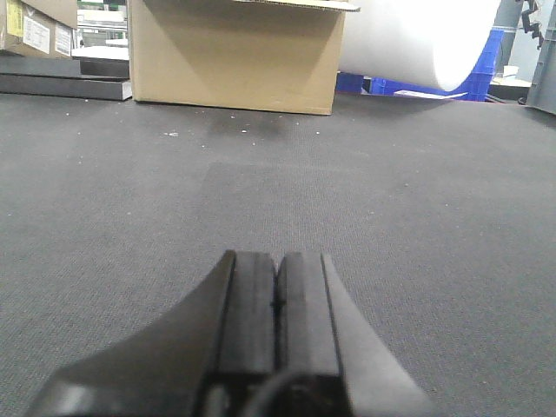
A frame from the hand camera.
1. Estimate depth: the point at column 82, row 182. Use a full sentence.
Relative to the camera, the point at column 82, row 182 sits at a depth of 52.6 centimeters.
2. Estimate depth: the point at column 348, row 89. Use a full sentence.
Relative to the camera, the point at column 348, row 89 sits at a depth of 135.6 centimeters.
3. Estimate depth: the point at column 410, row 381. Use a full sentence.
Relative to the camera, the point at column 410, row 381 sits at a depth of 6.8 centimeters.
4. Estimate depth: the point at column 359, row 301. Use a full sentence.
Relative to the camera, the point at column 359, row 301 sits at a depth of 33.9 centimeters.
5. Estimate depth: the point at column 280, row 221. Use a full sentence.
Relative to the camera, the point at column 280, row 221 sits at a depth of 46.7 centimeters.
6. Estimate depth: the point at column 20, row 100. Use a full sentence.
Relative to the camera, the point at column 20, row 100 sits at a depth of 88.0 centimeters.
